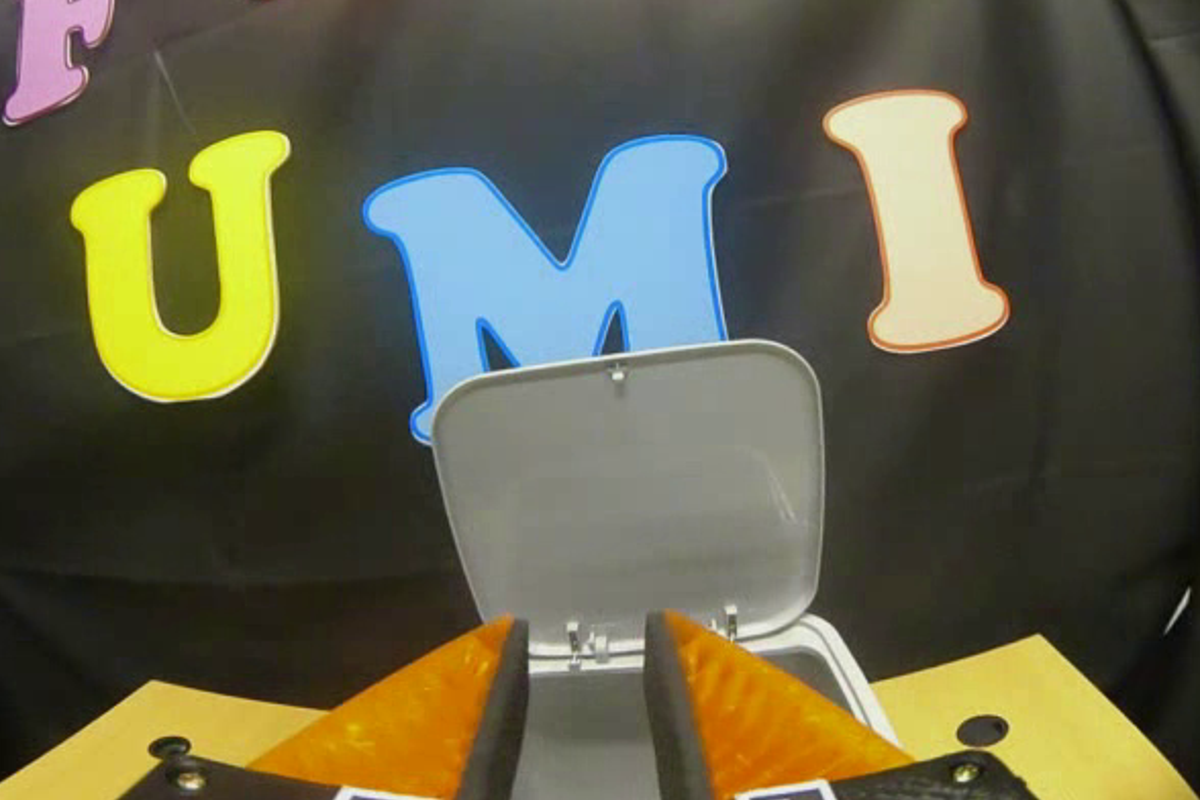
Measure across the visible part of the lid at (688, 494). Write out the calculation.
Real size ≈ 19.1 cm
Opposite edges: (451, 525), (822, 477)
Apparent size = sqrt((822 - 451)^2 + (525 - 477)^2) = 374 px
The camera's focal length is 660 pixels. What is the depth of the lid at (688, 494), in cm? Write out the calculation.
Depth = focal length * real size / apparent size = 660 * 19.1 / 374 = 33.7 cm
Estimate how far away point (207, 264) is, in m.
0.60
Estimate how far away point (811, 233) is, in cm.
58.6
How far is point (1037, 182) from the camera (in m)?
0.56
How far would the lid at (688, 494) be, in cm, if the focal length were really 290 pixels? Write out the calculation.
Depth = focal length * real size / apparent size = 290 * 19.1 / 374 = 14.8 cm
